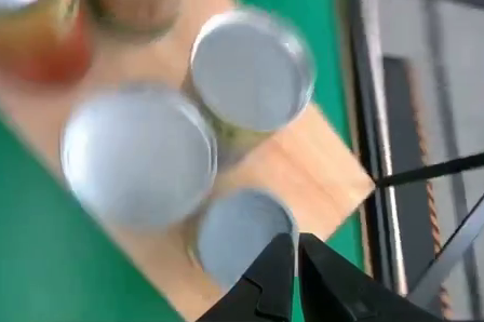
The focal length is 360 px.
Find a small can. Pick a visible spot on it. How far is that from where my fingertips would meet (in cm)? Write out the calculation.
Where the fingertips would meet: pixel (303, 253), depth ≈ 10.9 cm
Small can: pixel (139, 17), depth ≈ 23.6 cm
Forward = object depth - fingertip depth = 23.6 - 10.9 = 12.7 cm
Right of the fingertips ≈ -9.7 cm
Down from the fingertips ≈ -13.6 cm
Straight-line distance = sqrt(forward^2 + right^2 + down^2) = sqrt(12.7^2 + (-9.7)^2 + (-13.6)^2) = 21.0 cm
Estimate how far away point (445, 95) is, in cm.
162.4
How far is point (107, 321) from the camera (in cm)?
26.8
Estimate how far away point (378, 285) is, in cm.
7.2
